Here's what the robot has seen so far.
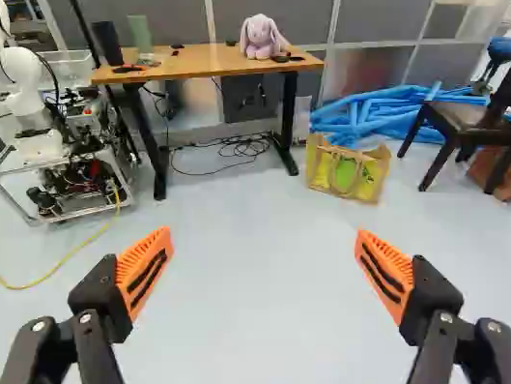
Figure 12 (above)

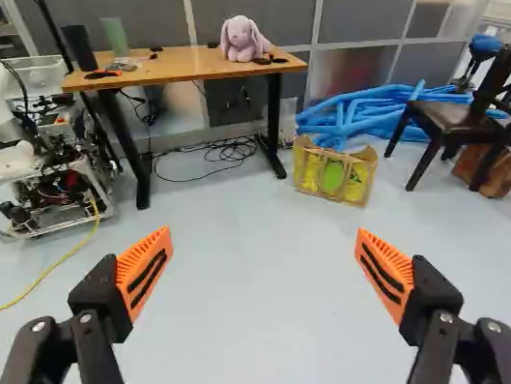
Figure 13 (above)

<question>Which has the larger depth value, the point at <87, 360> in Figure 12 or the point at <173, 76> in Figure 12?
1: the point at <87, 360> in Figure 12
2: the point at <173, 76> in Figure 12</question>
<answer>2</answer>
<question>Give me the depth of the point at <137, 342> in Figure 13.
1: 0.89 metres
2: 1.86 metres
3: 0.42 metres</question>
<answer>1</answer>
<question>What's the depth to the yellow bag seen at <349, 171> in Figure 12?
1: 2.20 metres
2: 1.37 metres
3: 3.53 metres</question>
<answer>2</answer>
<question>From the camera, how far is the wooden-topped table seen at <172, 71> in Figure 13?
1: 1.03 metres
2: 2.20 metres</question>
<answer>1</answer>
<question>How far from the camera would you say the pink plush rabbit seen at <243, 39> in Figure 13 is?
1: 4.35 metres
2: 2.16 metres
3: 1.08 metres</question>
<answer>3</answer>
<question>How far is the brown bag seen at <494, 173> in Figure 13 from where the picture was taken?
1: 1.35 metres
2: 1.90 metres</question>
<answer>1</answer>
